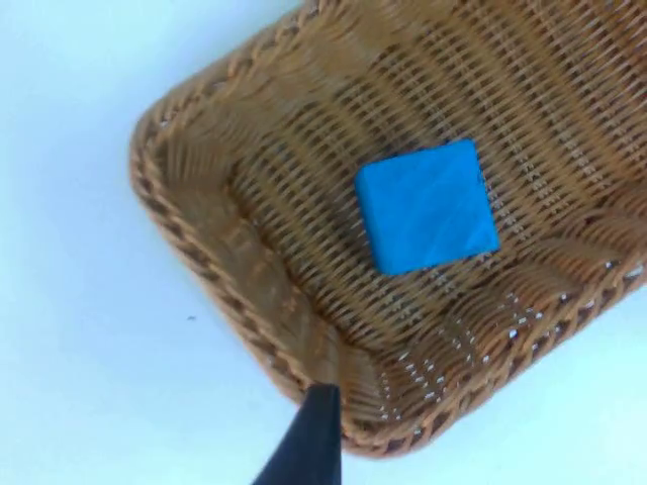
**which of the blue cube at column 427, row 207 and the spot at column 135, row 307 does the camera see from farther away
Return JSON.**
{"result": "spot at column 135, row 307"}

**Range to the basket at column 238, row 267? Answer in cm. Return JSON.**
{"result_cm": 28.9}

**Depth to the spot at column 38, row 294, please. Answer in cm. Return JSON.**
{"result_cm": 33.8}

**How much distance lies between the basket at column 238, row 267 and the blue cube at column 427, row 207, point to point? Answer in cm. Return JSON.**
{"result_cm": 9.1}

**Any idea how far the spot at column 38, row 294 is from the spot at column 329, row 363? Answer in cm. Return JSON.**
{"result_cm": 16.4}

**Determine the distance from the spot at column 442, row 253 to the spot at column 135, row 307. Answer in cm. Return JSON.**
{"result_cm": 17.1}

